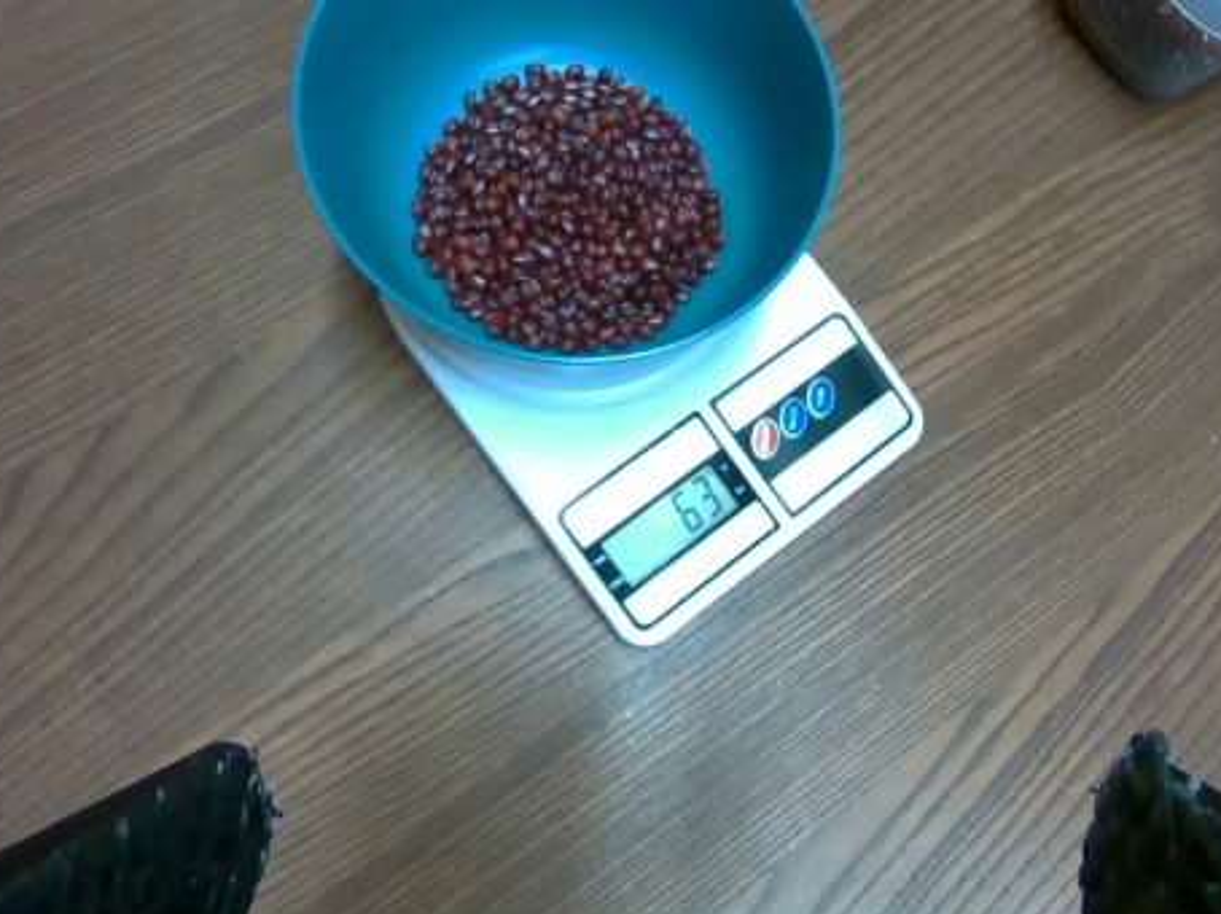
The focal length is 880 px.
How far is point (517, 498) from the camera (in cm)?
34.0
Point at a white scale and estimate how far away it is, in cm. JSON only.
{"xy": [676, 458], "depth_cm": 33.1}
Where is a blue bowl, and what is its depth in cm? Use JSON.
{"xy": [724, 55], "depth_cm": 31.5}
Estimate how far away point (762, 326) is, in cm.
34.4
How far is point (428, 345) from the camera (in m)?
0.315
